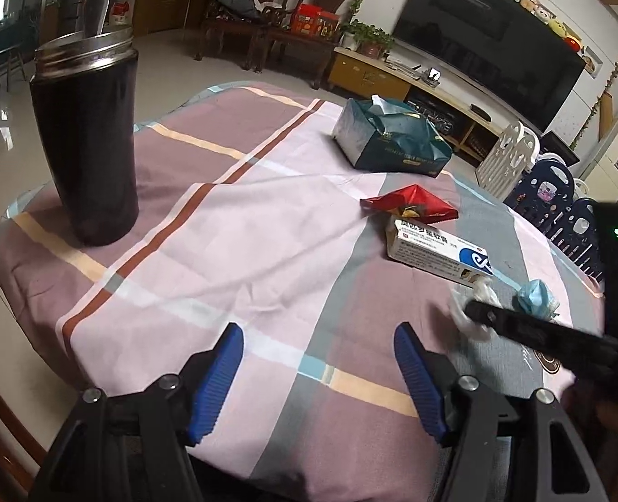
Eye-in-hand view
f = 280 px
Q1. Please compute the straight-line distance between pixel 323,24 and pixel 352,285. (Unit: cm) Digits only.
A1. 234.7

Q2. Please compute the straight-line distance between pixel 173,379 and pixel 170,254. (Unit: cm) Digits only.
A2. 14.0

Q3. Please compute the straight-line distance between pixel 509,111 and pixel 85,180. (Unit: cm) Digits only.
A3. 288.4

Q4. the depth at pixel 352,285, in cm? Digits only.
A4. 22.5

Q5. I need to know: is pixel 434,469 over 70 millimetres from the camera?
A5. Yes

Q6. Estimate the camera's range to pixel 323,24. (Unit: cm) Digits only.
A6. 170.0

